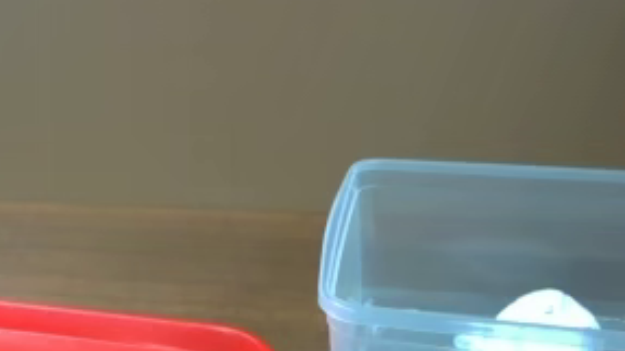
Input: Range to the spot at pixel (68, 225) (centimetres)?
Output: Its depth is about 59.9 cm.
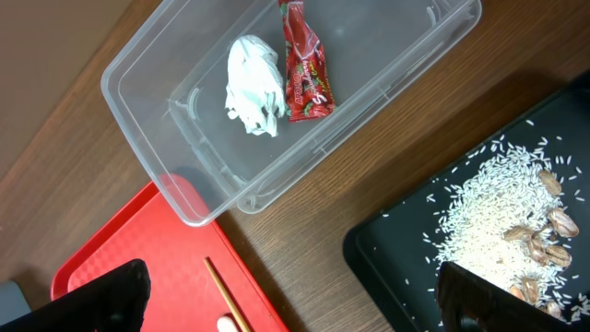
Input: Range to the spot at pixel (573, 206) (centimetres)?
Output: Its depth is about 25.6 cm.
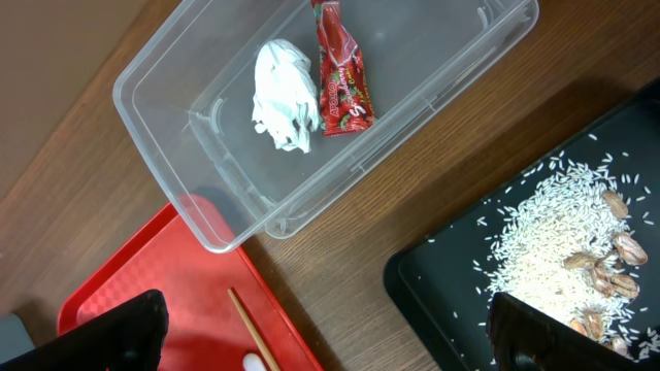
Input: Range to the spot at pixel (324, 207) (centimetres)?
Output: Its depth is about 33.7 cm.
